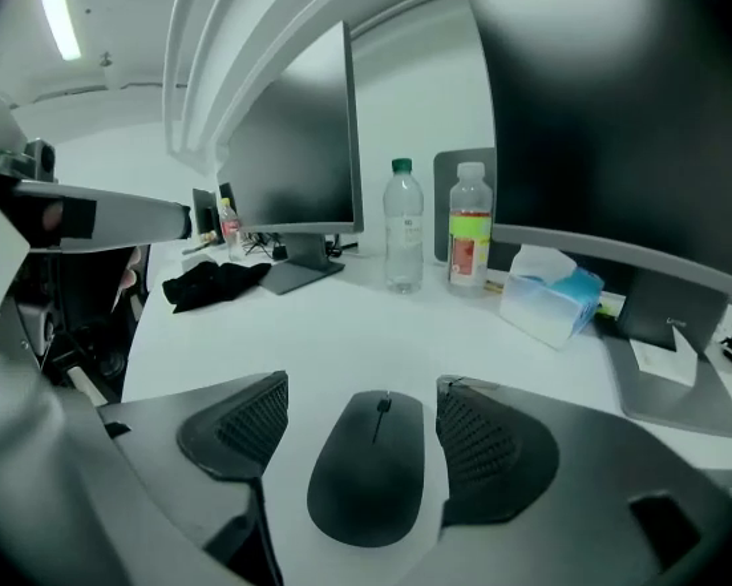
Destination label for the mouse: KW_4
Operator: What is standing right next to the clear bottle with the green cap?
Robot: A bottle with a white cap and a colourful label is standing next to it.
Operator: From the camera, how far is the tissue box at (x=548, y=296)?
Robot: 17.2 centimetres
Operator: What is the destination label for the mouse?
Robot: The destination label for the mouse is KW_4.
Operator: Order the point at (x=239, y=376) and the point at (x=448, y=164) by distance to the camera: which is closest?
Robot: the point at (x=239, y=376)
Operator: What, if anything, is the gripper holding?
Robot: Nothing; its jaws are open.
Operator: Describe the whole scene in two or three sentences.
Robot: An open gripper reaches over a white desk with a dark computer mouse between its jaws. Behind it are large monitors, plastic bottles, a tissue box and a crumpled black item. The room has pale walls, with pipes and a ceiling light at the upper left.
